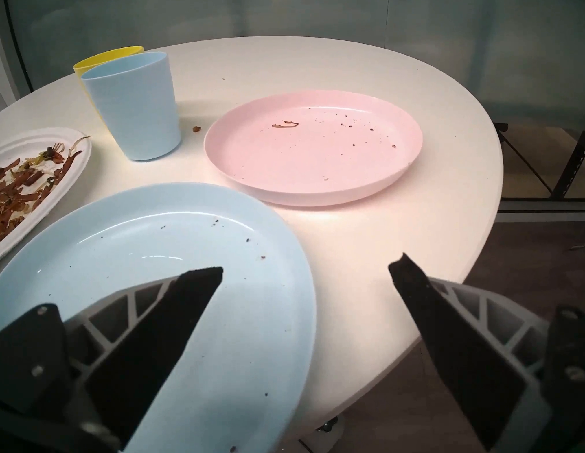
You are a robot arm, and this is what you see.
Q: distance between pixel (103,79) and pixel (316,107)? I need it in centimeters. Answer: 21.6 cm.
Between pixel (221,176) and pixel (129,266), which is further from where the shot was taken? Answer: Pixel (221,176).
What is the depth value of pixel (95,165)? I need it in centimeters. Answer: 25.7 cm.
In this image, which is closer: pixel (103,79) or pixel (467,303)? Answer: Pixel (467,303).
am i right that pixel (539,153) is further from camera than pixel (316,107) Answer: Yes.
How much distance lies between pixel (539,153) and pixel (95,165), point to point? I need it in centimeters. Answer: 201.3 cm.
